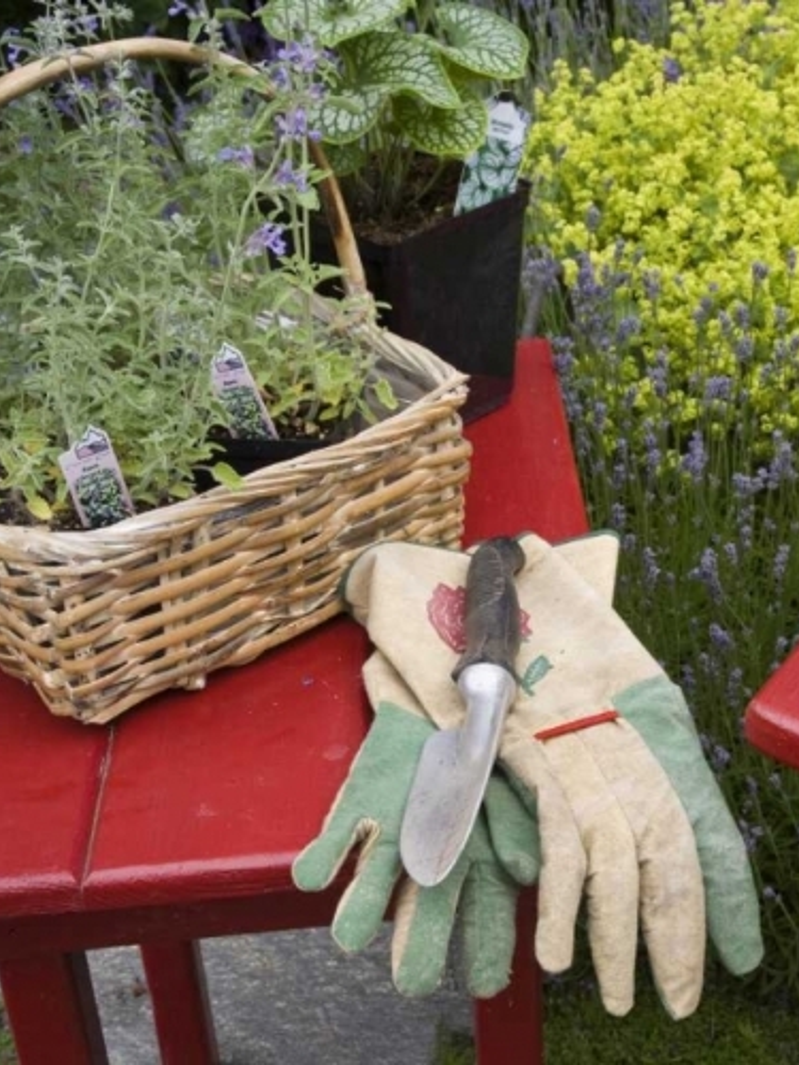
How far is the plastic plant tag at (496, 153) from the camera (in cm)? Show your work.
Opposite edges: (507, 92), (475, 209)
Physical size ≈ 13.5 cm
Size in the image = √((507 - 475)² + (209 - 92)²) = 121 px
Focal length ≈ 1650 px
Distance from the camera = focal length × physical size / size in the image = 1650 × 13.5 / 121 = 184.1 cm
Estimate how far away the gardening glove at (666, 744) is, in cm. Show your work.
Opposite edges: (583, 536), (758, 966)
Physical size ≈ 36.4 cm
Size in the image = √((758 - 583)² + (966 - 536)²) = 464 px
Distance from the camera = focal length × physical size / size in the image = 1650 × 36.4 / 464 = 129.4 cm
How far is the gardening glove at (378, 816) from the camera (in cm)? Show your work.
Opposite edges: (374, 654), (491, 997)
Physical size ≈ 27.0 cm
Size in the image = √((491 - 374)² + (997 - 654)²) = 362 px
Distance from the camera = focal length × physical size / size in the image = 1650 × 27.0 / 362 = 123.1 cm
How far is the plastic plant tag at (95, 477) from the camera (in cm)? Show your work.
Opposite edges: (88, 426), (121, 520)
Physical size ≈ 8.2 cm
Size in the image = √((121 - 88)² + (520 - 426)²) = 100 px
Distance from the camera = focal length × physical size / size in the image = 1650 × 8.2 / 100 = 135.3 cm
